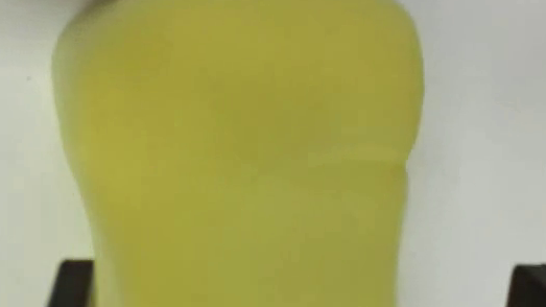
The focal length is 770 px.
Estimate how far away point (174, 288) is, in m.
0.26
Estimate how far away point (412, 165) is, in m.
0.34
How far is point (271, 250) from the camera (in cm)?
25.5
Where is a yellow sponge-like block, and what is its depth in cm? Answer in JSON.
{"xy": [238, 74], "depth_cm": 23.8}
